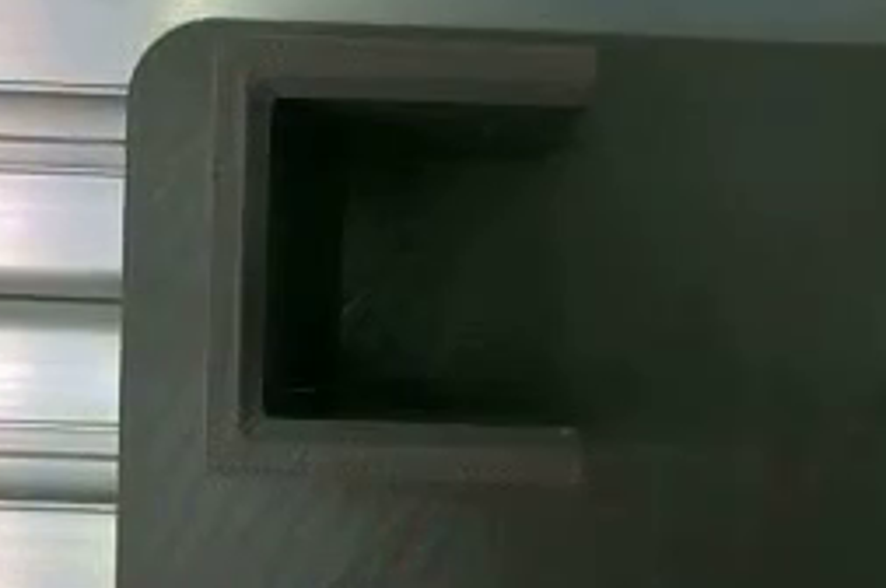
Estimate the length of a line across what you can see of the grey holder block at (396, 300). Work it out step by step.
Physical span: about 3.9 cm
Endpoints: (390, 479), (405, 42)
Apparent span = sqrt((405 - 390)^2 + (479 - 42)^2) = 437 px
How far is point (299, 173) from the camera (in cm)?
14.0
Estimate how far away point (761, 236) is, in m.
0.158
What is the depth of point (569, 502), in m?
0.159
